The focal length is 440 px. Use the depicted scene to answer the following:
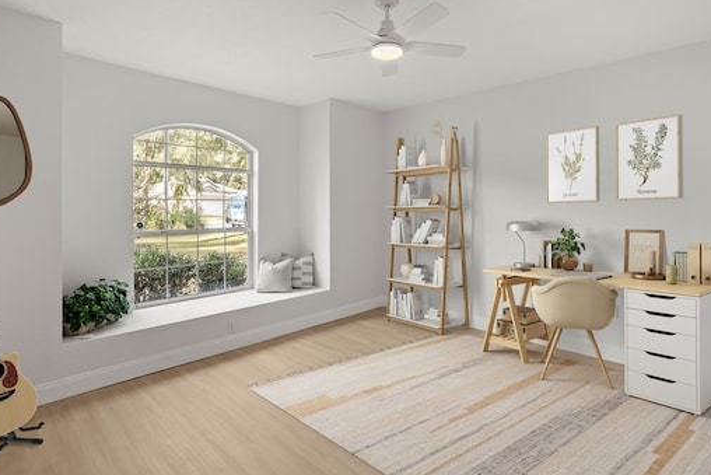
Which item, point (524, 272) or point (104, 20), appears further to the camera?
point (524, 272)

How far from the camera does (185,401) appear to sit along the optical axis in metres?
3.06

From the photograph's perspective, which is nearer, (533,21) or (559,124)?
(533,21)

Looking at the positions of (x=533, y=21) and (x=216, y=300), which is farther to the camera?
(x=216, y=300)

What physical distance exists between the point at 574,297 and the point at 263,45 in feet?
9.48

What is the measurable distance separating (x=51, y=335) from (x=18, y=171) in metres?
1.09

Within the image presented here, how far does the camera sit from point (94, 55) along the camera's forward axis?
3.54 m

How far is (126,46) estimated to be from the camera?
333cm

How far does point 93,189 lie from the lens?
12.3 ft

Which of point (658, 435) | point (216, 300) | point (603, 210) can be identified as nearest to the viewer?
point (658, 435)

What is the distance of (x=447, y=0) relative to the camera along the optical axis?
255 cm

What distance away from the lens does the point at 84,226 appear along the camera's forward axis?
3.72m

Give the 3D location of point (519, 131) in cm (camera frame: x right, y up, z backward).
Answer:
(162, 105, -430)

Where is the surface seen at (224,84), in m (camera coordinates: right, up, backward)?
(-1.30, 1.52, -4.36)

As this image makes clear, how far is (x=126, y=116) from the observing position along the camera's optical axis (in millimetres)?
3923

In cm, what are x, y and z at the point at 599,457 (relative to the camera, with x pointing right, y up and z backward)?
(126, -112, -233)

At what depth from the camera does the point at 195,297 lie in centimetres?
464

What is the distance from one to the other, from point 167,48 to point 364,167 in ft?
8.76

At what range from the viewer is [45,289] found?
2.96 meters

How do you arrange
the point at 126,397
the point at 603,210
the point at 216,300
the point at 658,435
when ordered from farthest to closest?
the point at 216,300
the point at 603,210
the point at 126,397
the point at 658,435

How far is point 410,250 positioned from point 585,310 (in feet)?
8.10

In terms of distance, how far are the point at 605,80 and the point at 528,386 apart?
260 cm

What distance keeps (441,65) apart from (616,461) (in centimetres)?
305
